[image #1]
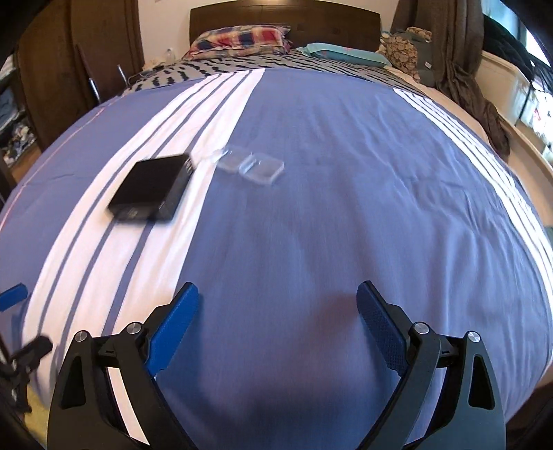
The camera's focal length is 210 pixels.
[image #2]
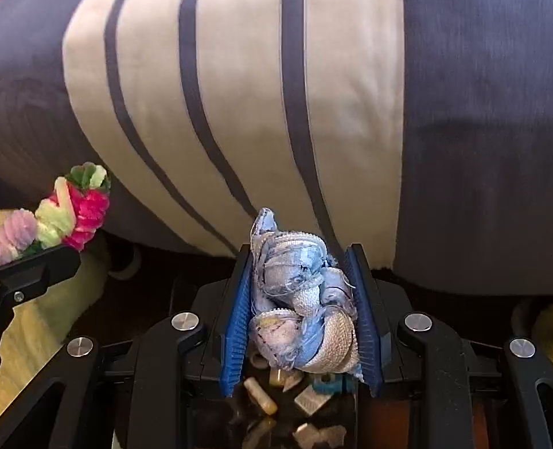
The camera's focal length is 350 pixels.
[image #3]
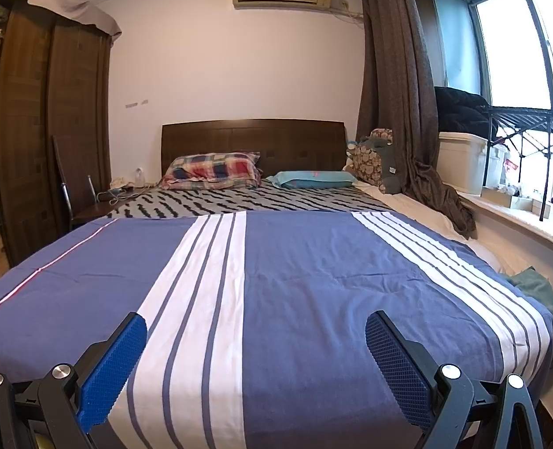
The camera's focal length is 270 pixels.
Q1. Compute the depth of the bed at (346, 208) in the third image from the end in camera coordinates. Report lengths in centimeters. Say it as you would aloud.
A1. sixteen centimetres

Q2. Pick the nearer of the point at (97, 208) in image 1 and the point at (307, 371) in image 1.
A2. the point at (307, 371) in image 1

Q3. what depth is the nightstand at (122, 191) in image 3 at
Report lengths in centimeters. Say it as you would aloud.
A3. one hundred ninety-four centimetres

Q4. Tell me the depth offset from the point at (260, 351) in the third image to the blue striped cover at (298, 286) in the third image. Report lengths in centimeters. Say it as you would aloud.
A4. nineteen centimetres

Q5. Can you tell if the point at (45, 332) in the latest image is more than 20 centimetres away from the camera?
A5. yes

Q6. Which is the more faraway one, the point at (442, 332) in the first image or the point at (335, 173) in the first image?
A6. the point at (335, 173) in the first image

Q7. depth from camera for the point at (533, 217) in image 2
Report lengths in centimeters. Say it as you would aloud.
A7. fifteen centimetres

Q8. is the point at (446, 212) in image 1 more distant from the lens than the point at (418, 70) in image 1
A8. no

